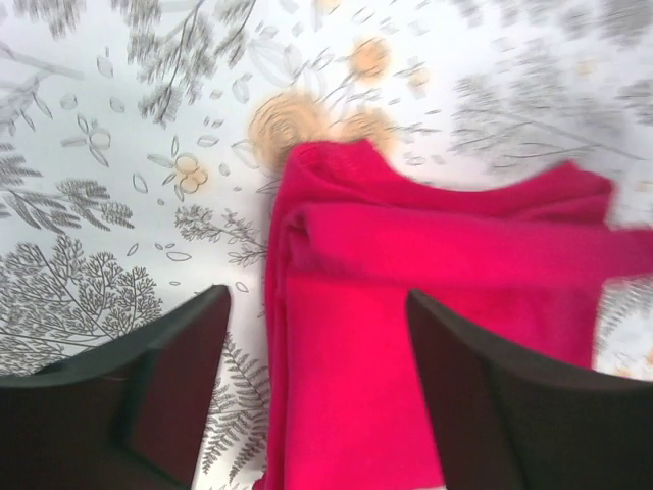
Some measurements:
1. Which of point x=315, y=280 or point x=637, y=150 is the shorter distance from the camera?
Point x=315, y=280.
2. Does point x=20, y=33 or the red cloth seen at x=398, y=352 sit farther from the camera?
The red cloth seen at x=398, y=352.
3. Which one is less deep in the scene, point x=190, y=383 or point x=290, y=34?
Point x=190, y=383.
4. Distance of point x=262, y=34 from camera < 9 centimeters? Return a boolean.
False
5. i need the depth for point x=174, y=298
Roughly 20.1 centimeters.
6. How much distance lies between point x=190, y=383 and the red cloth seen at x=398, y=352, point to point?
Roughly 12.8 centimeters.
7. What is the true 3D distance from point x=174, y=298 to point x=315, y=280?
Roughly 7.2 centimeters.
